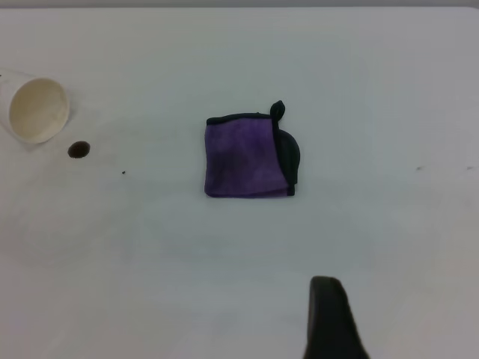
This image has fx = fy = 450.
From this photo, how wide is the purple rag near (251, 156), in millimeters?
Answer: Approximately 120 millimeters.
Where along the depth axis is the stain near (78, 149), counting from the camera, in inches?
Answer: It's 23.9 inches away.
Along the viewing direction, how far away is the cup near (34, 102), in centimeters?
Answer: Estimated at 61.4 centimeters.
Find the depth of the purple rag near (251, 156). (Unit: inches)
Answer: It's 22.7 inches away.
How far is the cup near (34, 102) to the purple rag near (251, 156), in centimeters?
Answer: ~30.1 centimeters
